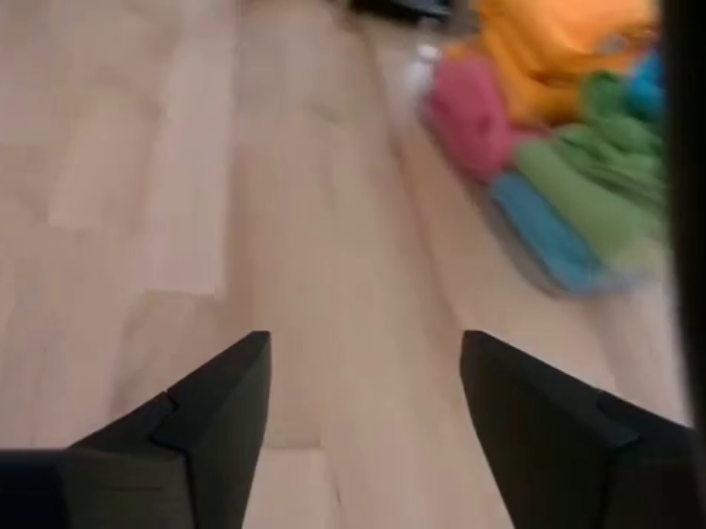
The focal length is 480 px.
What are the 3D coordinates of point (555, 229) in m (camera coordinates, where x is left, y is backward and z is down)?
(-0.137, -0.334, -0.023)

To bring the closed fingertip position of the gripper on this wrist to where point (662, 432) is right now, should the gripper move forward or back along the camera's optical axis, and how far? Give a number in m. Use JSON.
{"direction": "back", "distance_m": 0.045}

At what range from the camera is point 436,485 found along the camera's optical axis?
0.739ft

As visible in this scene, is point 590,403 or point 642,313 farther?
point 642,313

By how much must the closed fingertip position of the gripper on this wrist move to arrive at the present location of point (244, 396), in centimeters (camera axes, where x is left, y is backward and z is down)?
(2.4, 2.6, 0.4)

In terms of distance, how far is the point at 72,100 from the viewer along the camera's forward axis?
29.1 cm

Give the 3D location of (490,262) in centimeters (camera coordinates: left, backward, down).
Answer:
(-9.5, -34.0, -0.1)

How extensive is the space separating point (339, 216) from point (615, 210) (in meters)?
0.172

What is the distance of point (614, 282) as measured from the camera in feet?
1.132

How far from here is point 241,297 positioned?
0.814 ft

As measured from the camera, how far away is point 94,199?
252 millimetres

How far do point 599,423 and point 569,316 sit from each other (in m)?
0.292

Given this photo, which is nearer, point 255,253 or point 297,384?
point 297,384

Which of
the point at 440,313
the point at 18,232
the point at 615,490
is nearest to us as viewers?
the point at 615,490

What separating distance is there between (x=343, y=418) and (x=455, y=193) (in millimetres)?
213

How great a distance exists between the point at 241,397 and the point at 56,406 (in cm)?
14.8

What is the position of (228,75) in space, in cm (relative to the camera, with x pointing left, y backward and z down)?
(9.6, -36.5, -14.6)

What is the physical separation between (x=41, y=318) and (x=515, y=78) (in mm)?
337

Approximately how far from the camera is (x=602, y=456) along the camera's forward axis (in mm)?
64

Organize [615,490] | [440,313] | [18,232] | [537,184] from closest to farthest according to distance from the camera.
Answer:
[615,490] < [18,232] < [440,313] < [537,184]

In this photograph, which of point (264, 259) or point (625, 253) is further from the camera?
point (625, 253)

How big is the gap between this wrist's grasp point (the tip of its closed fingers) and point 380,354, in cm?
15.2

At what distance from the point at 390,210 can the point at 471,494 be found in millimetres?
184

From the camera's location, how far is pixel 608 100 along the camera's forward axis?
314 millimetres

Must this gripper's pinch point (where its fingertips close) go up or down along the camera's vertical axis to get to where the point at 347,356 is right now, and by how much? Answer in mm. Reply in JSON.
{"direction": "down", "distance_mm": 29}

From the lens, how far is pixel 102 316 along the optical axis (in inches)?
8.44

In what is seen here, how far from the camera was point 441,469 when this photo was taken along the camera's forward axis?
23.1cm
